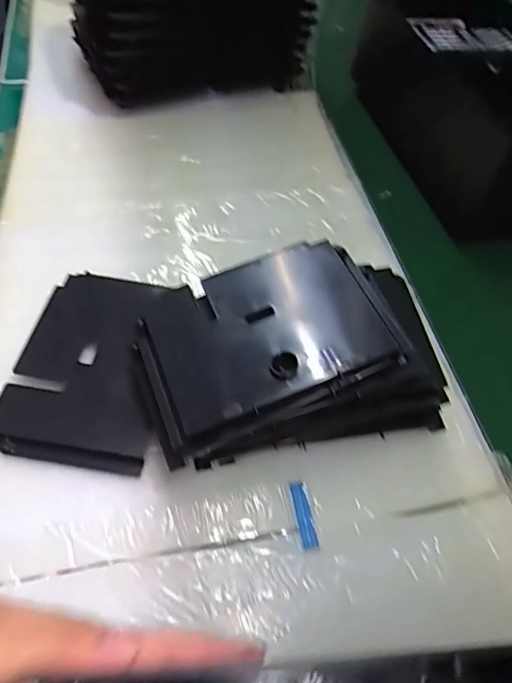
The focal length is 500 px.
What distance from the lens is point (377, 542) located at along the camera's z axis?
1.189 ft

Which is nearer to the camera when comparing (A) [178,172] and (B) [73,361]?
(B) [73,361]

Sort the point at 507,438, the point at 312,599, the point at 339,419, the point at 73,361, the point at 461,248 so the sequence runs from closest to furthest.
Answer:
the point at 312,599 < the point at 339,419 < the point at 73,361 < the point at 461,248 < the point at 507,438

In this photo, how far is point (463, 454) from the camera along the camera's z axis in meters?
0.41

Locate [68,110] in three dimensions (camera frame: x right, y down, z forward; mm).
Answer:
(-239, -293, 631)

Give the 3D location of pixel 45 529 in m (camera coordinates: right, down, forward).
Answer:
(-0.149, 0.133, 0.351)

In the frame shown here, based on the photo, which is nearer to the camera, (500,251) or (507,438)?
(500,251)

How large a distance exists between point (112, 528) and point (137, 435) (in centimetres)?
6.8

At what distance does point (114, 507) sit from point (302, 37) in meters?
0.60

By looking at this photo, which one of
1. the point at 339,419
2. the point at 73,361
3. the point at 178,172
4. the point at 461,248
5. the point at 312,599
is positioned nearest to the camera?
the point at 312,599

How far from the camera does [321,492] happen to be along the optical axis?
378 millimetres

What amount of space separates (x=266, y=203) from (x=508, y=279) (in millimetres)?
338

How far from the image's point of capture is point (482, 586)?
347 millimetres

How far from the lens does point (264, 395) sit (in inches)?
13.54

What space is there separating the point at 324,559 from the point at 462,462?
0.467 ft

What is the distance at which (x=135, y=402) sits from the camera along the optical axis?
1.306ft

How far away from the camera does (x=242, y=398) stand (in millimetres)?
343

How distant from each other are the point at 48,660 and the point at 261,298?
0.26 meters

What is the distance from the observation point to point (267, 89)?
0.69 metres

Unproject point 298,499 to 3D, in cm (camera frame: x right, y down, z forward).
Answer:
(3.2, 11.9, 37.4)

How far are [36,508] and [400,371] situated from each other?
0.927 feet

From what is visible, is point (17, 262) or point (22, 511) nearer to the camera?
point (22, 511)

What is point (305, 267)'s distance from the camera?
40.3cm
